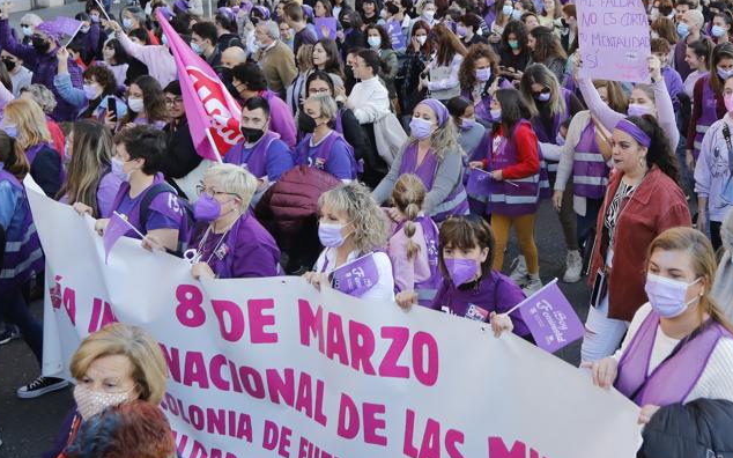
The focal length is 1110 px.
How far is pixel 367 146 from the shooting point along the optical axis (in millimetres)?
8353

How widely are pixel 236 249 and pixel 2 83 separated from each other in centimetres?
567

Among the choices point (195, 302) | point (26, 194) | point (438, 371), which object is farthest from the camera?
point (26, 194)

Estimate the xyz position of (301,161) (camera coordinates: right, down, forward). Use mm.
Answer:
(-415, -445, 7350)

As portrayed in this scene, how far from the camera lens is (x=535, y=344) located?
13.2 feet

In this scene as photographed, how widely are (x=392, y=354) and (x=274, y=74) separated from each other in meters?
6.39

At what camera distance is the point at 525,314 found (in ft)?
12.6

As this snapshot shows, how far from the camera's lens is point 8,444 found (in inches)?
233

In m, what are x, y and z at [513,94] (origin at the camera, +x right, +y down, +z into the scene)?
(1.02, -0.93, 7.59)

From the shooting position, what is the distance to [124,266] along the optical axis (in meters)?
5.24

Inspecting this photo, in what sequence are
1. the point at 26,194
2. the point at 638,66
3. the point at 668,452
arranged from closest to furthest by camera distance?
the point at 668,452 → the point at 26,194 → the point at 638,66

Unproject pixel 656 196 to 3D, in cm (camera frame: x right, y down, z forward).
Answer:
(136, -15, 511)

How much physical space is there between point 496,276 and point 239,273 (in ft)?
4.02

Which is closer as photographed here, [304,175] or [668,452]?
[668,452]

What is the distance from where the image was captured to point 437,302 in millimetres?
4815

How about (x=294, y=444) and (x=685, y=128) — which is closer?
(x=294, y=444)

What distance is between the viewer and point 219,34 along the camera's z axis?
1266 cm

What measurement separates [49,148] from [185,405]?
2665mm

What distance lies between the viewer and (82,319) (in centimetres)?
557

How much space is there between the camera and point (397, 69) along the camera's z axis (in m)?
12.3

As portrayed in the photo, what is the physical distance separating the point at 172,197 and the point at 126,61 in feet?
21.3

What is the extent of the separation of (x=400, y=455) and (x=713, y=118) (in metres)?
5.33

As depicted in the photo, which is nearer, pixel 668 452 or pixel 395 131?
pixel 668 452
